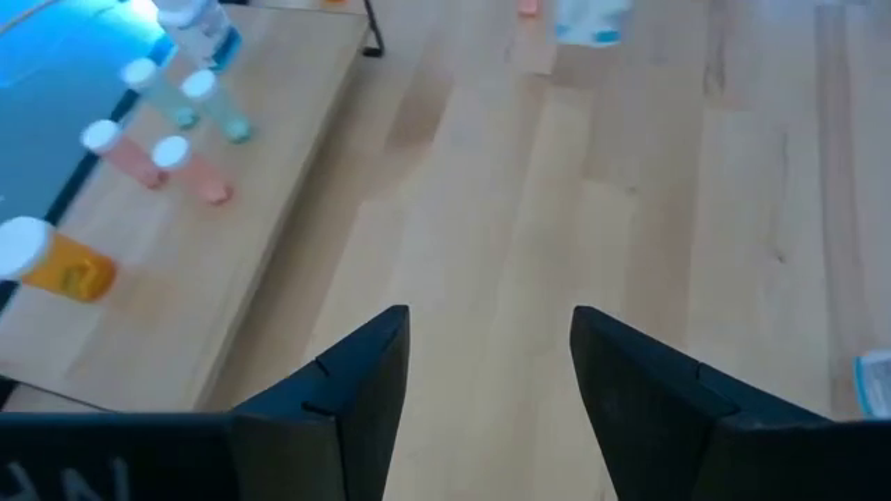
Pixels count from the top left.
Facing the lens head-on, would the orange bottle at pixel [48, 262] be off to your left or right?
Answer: right
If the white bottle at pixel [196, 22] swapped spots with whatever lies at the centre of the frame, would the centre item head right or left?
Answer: left
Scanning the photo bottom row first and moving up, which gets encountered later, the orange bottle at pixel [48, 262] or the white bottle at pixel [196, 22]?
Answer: the white bottle
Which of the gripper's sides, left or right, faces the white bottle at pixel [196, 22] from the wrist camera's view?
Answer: left
